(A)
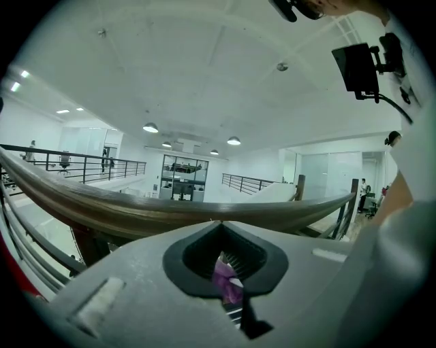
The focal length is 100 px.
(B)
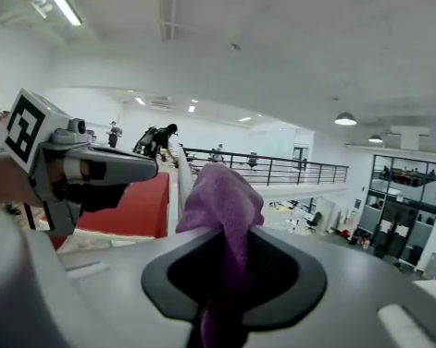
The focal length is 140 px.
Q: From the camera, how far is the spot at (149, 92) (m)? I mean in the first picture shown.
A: 2.67
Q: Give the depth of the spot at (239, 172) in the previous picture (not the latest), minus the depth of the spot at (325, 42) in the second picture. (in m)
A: 4.52
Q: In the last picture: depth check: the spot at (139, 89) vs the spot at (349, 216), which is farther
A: spot at (349, 216)
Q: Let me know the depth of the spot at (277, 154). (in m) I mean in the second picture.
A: 6.06
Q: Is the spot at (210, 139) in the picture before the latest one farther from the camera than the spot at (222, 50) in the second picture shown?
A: Yes.
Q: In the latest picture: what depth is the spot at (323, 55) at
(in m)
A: 1.86
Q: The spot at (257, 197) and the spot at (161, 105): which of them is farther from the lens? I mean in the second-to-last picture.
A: spot at (161, 105)
